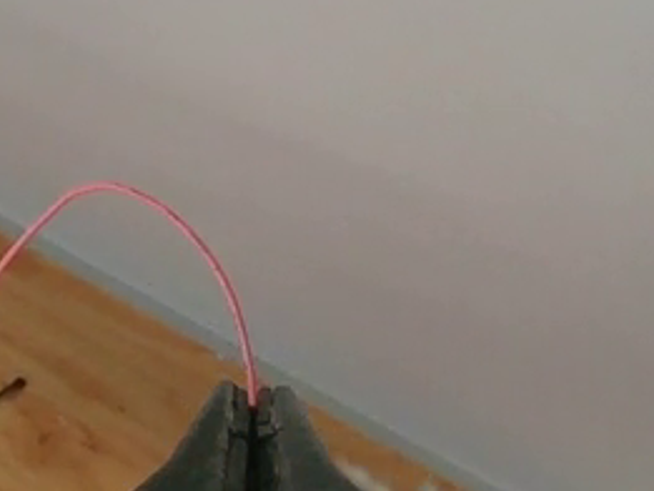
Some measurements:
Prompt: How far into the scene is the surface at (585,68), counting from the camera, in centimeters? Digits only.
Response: 55.5

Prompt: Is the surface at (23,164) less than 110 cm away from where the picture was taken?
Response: Yes

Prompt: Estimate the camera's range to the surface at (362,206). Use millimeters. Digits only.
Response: 694

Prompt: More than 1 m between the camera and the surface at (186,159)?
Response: No

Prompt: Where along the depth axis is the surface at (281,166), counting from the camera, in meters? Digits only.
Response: 0.713

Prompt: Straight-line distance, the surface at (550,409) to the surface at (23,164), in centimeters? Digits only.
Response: 50.8

